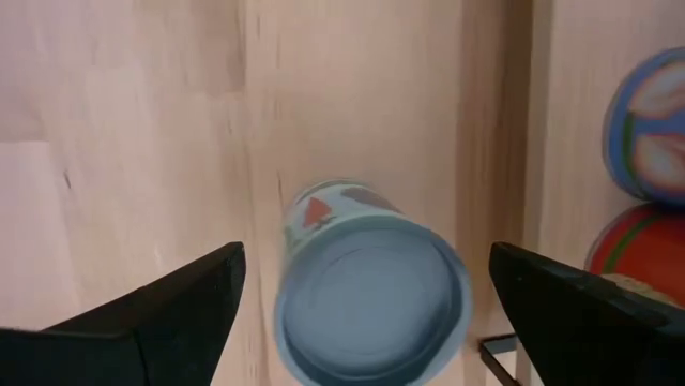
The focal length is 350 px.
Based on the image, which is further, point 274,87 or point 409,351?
point 274,87

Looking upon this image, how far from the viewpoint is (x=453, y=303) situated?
11.4 centimetres

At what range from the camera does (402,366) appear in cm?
11.3

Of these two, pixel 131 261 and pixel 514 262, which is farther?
pixel 131 261

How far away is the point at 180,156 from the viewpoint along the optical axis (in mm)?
169

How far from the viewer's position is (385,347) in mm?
111

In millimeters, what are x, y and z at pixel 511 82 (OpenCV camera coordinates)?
(92, -61, 186)

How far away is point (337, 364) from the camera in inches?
4.27

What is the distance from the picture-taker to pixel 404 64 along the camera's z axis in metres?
0.176

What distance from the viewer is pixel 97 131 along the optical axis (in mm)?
161

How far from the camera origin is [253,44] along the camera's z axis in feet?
0.537

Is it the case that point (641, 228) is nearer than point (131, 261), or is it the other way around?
point (641, 228)

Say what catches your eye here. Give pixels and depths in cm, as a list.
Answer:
- blue-topped vegetable can (369, 295): 10.9 cm

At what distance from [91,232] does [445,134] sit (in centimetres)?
18.7

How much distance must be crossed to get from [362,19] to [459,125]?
0.074 metres

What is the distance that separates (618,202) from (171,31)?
21.7 cm

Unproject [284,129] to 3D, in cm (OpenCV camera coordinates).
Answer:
(-2.8, -3.3, 17.4)

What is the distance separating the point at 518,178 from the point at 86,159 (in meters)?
0.225
